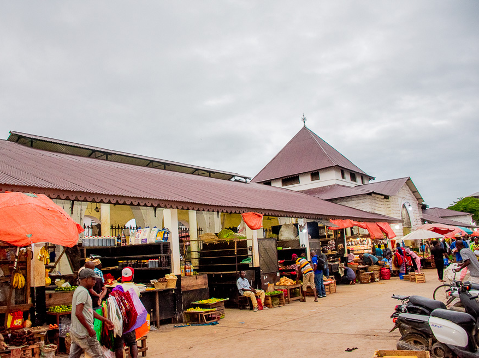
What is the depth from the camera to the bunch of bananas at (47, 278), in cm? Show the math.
Edges: (47, 268), (48, 285)
Physical size parallel to the image plane ≈ 37.4 cm
Apparent size = √((48 - 47)² + (285 - 268)²) = 17 px
Focal length ≈ 410 px
Depth = focal length × physical size / apparent size = 410 × 37.4 / 17 = 902.0 cm
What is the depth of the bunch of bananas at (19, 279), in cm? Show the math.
Edges: (18, 272), (18, 289)
Physical size parallel to the image plane ≈ 32.4 cm
Apparent size = 289 - 272 = 17 px
Depth = focal length × physical size / apparent size = 410 × 32.4 / 17 = 781.4 cm
